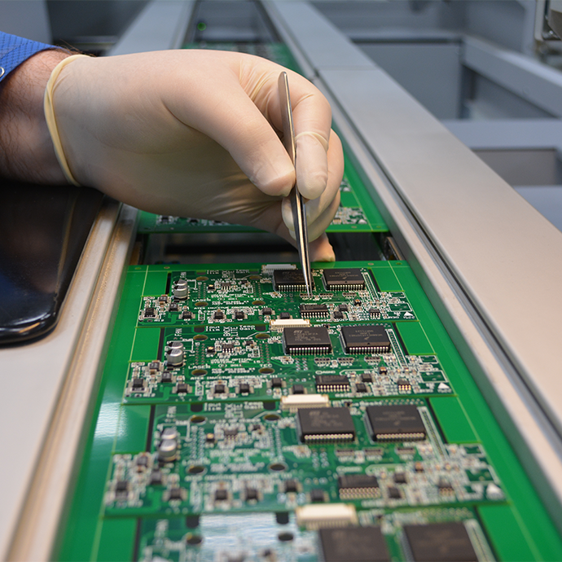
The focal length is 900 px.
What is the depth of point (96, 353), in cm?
35.7
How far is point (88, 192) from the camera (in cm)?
46.7
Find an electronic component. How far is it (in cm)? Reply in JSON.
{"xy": [326, 515], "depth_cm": 30.4}
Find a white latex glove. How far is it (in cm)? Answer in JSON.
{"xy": [197, 138], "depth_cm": 43.2}
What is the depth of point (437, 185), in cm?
49.5
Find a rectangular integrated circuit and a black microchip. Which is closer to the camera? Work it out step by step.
Rectangular integrated circuit: pixel (306, 340), depth ≈ 37.5 cm
Black microchip: pixel (395, 423), depth ≈ 33.4 cm
Comparison: 33.4 < 37.5
Closer to the camera: black microchip
